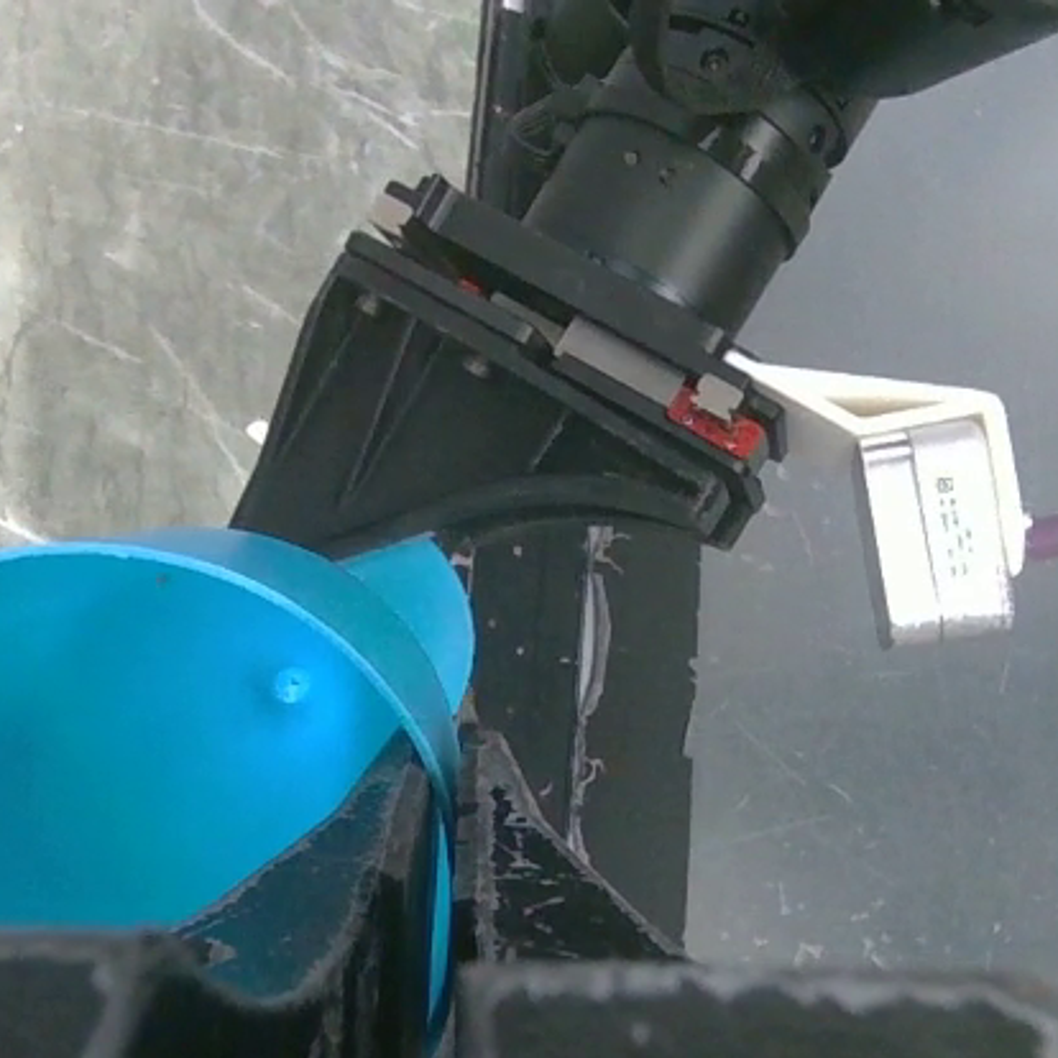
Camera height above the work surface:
0.410m
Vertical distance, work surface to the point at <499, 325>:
0.213m
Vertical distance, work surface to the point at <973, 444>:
0.258m
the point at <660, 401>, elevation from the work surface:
0.223m
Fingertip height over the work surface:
0.269m
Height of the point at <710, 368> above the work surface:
0.234m
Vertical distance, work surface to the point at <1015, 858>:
0.000m
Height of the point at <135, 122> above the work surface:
0.000m
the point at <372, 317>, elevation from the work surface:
0.186m
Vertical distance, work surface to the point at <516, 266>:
0.215m
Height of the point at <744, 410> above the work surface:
0.230m
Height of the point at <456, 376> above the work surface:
0.195m
